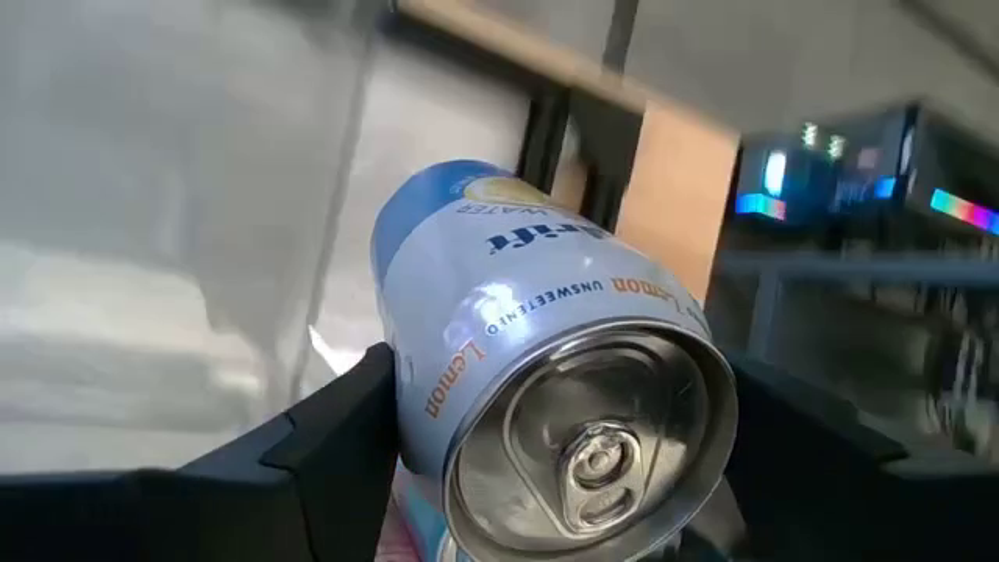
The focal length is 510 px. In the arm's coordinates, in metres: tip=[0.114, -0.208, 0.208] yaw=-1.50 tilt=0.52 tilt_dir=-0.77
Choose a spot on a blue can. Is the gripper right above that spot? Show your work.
Blue can: pixel (539, 392)
Spot straight below the gripper: (558, 366)
Error right in the picture ≈ -0.015 m
Error up in the picture ≈ 0.000 m
Picture right, in the arm's axes = (cos(yaw), sin(yaw)) = (cos(-1.50), sin(-1.50)) = (0.071, -0.997)
Picture up, in the arm's axes = (-sin(yaw), cos(yaw)) = (0.997, 0.071)
Move = error right × picture right + error up × picture up = -0.015 × (0.071, -0.997) + 0.000 × (0.997, 0.071) = (-0.001, 0.015) m
Target = tip + move = (0.114, -0.208) + (-0.001, 0.015) = (0.113, -0.193) m
Distance to move = √((-0.001)² + 0.015²) = 0.015 m
Lined up (within 0.02 m)? 0.015 < 0.02, so yes
